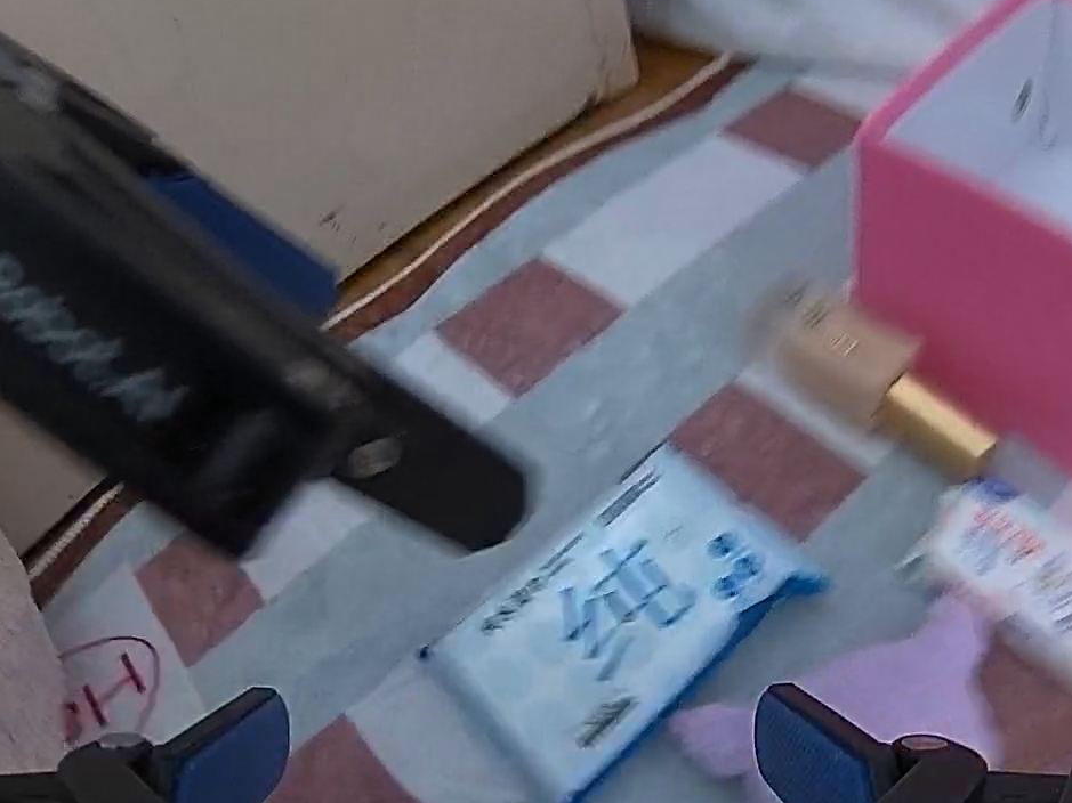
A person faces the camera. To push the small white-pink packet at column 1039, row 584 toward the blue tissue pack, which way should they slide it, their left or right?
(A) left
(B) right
(B)
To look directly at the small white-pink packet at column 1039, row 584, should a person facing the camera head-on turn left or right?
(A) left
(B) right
(A)
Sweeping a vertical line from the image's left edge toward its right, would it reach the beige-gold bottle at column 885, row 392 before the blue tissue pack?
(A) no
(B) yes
(A)
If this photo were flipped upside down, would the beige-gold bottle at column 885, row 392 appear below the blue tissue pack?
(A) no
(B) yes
(B)
